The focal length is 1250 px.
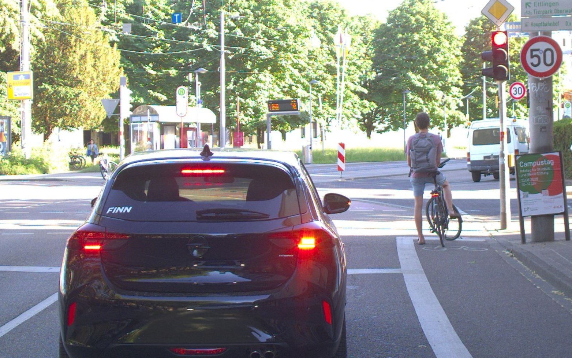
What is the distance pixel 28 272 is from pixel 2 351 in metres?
5.20

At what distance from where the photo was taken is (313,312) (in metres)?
7.00

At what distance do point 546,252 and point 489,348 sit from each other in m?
6.69

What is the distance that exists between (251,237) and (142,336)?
2.67 ft

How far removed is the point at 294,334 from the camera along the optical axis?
22.7ft

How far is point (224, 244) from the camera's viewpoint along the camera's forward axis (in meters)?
6.94

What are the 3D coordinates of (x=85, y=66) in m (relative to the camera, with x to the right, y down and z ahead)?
(-9.98, -5.57, 62.51)

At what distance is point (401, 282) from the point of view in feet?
43.5

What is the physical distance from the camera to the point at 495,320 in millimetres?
10528

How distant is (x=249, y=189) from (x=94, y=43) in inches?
2226

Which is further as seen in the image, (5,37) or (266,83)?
(266,83)

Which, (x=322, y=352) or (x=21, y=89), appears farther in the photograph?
(x=21, y=89)

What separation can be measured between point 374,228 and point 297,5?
56.4 m

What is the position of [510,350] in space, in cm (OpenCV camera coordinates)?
(162, 123, 907)

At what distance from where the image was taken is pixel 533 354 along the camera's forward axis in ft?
29.2

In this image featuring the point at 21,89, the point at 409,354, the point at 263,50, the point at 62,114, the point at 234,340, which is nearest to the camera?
the point at 234,340

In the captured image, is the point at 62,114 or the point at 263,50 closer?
the point at 62,114

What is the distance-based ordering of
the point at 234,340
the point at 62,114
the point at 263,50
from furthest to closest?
the point at 263,50, the point at 62,114, the point at 234,340

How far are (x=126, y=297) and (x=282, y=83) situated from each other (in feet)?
227

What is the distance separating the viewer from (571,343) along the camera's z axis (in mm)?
9372

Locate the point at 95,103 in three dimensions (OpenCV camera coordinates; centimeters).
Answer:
(-987, -391, 6502)

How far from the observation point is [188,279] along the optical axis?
6925 mm

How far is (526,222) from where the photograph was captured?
22.7 m
